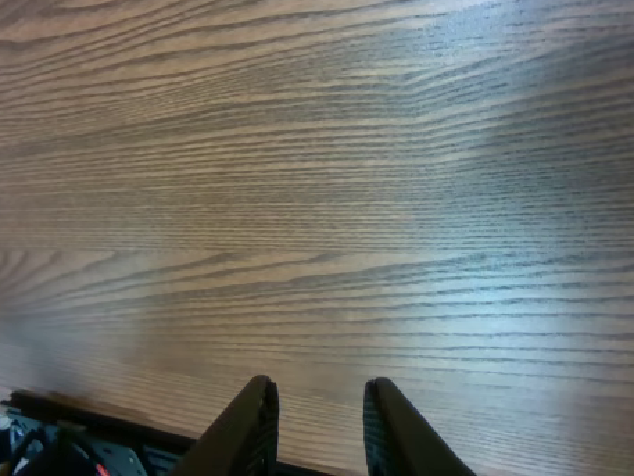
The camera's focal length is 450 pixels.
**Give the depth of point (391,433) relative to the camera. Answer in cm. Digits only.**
6.8

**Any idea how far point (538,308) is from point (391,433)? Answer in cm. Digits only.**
18.3

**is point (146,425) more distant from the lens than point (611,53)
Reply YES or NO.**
YES

